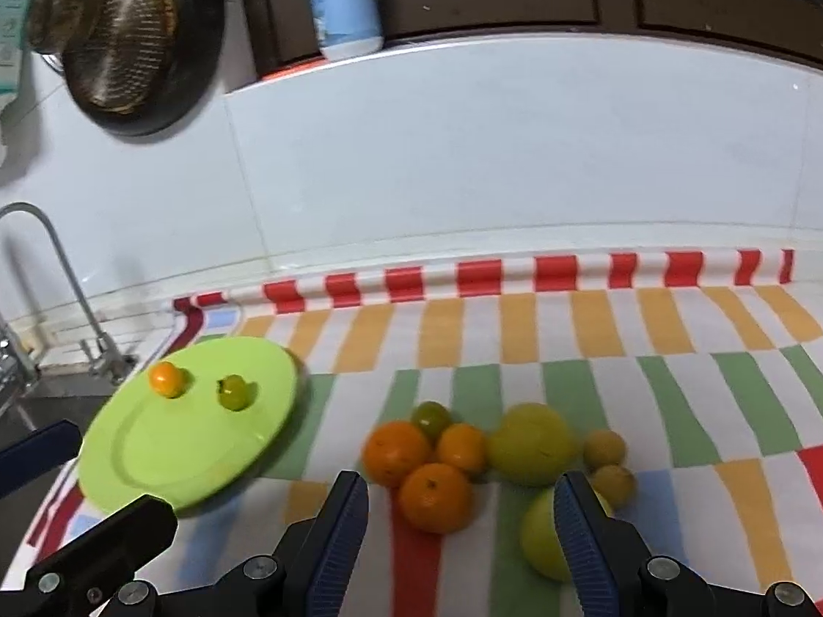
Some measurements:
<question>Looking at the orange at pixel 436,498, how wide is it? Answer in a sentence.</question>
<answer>Width-wise, the orange at pixel 436,498 comes in at 1.6 inches.</answer>
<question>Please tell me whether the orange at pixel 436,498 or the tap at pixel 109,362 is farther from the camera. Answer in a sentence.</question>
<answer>Between the tap at pixel 109,362 and the orange at pixel 436,498, the one that lies farther from the camera is the tap.</answer>
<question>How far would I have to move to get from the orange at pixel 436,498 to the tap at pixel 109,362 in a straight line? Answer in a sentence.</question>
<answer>A straight line from the orange at pixel 436,498 to the tap at pixel 109,362 would be 18.1 inches long.</answer>
